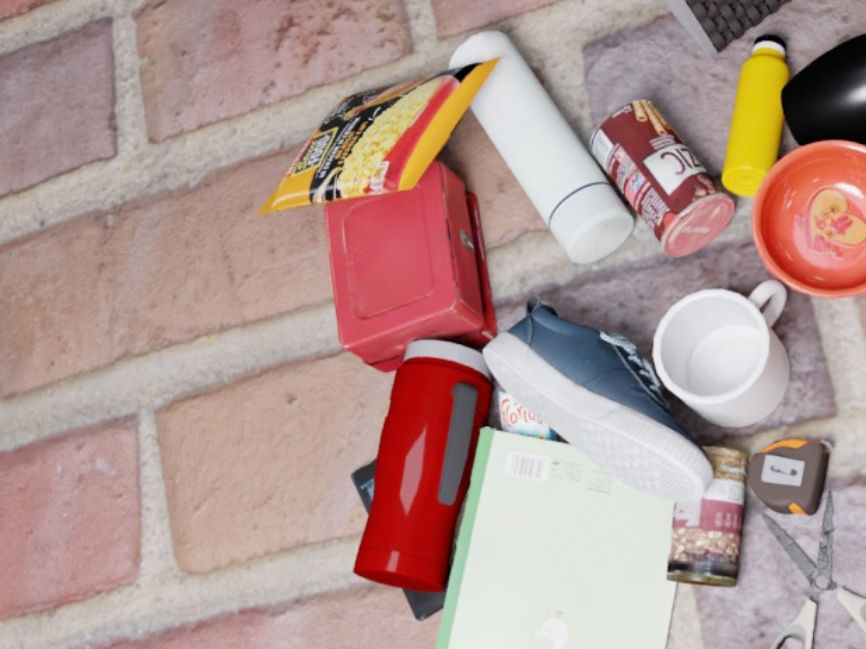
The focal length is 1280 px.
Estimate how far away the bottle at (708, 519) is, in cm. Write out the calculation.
Edges: (716, 445), (701, 584)
Real span across the view: about 11.1 cm
Apparent span = sqrt((716 - 701)^2 + (584 - 445)^2) = 140 px
Depth = focal length * real span / apparent span = 1280 * 11.1 / 140 = 101.5 cm
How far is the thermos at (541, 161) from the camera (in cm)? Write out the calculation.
Edges: (468, 37), (612, 253)
Real span across the view: about 22.9 cm
Apparent span = sqrt((612 - 468)^2 + (253 - 37)^2) = 260 px
Depth = focal length * real span / apparent span = 1280 * 22.9 / 260 = 112.7 cm
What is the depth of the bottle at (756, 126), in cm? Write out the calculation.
Edges: (772, 35), (744, 197)
Real span across the view: about 13.8 cm
Apparent span = sqrt((772 - 744)^2 + (197 - 35)^2) = 164 px
Depth = focal length * real span / apparent span = 1280 * 13.8 / 164 = 107.7 cm
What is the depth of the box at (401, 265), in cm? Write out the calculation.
Edges: (439, 160), (469, 345)
Real span across the view: about 16.6 cm
Apparent span = sqrt((469 - 439)^2 + (345 - 160)^2) = 187 px
Depth = focal length * real span / apparent span = 1280 * 16.6 / 187 = 113.6 cm
